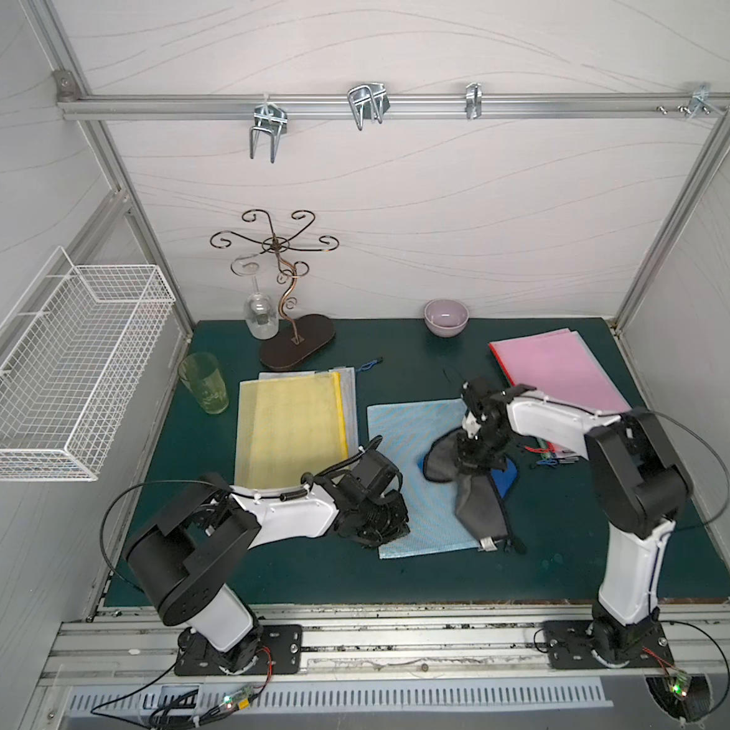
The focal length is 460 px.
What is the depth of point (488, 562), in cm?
84.2
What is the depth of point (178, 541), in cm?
48.6
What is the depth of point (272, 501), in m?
0.531
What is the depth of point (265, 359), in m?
1.136
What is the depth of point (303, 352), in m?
1.155
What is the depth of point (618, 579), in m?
0.620
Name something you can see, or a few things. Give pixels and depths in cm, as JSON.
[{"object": "yellow mesh document bag", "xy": [289, 429], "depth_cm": 102.3}, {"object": "white vent strip", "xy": [516, 691], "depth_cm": 71.6}, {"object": "hanging wine glass", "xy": [262, 319], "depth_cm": 95.3}, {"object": "dark oval stand base", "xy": [296, 342], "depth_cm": 118.2}, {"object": "lilac ceramic bowl", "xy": [443, 318], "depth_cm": 121.4}, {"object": "aluminium base rail", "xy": [358, 642], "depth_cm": 76.3}]
